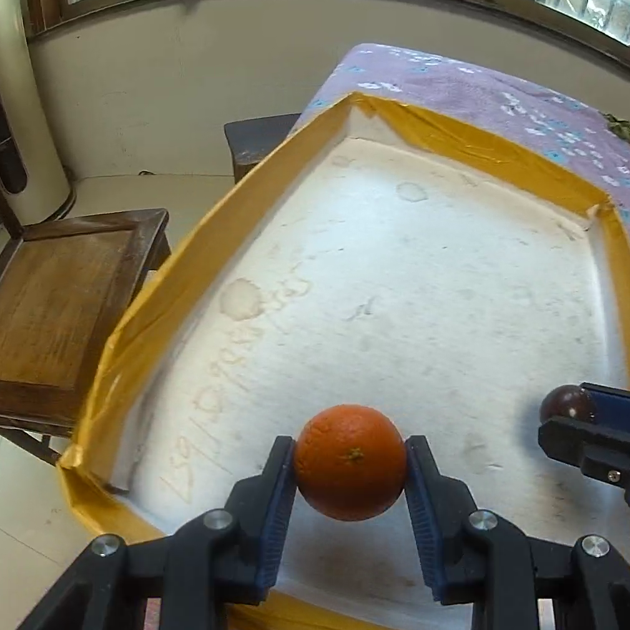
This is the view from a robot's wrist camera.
Which side of the round orange fruit at 350,461, left or right in the image, would need padding to protect it from a sideways knock against the dark wooden armchair at 41,292? Left.
To put a marker next to the round orange fruit at 350,461 on the side farthest from the dark wooden armchair at 41,292, should it go on the left or right of the round orange fruit at 350,461 in the photo? Right.
If the round orange fruit at 350,461 and the dark wooden armchair at 41,292 were lined up directly in front of the lens without changing how far each is from it, which would be at least partly hidden, the round orange fruit at 350,461 or the dark wooden armchair at 41,292? The dark wooden armchair.
